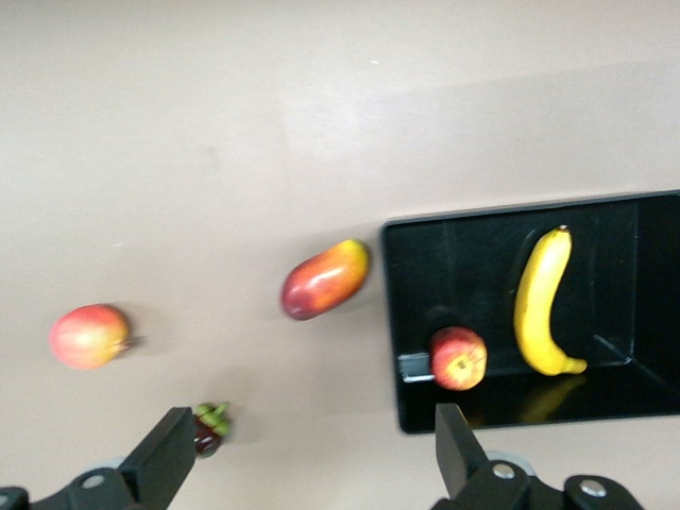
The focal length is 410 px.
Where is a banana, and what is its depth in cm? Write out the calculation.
Pixel: (539, 282)
Edge pixels: (537, 241), (553, 374)
Apparent span = sqrt((553 - 537)^2 + (374 - 241)^2) = 134 px
Actual span: about 17.0 cm
Depth = focal length * actual span / apparent span = 410 * 17.0 / 134 = 52.0 cm
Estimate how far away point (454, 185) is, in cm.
48.9
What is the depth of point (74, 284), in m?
0.540
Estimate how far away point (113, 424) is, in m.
0.586
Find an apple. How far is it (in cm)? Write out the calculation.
Pixel: (457, 347)
Edge pixels: (459, 326), (459, 390)
Apparent span = 390 - 326 = 64 px
Actual span: about 7.4 cm
Depth = focal length * actual span / apparent span = 410 * 7.4 / 64 = 47.4 cm
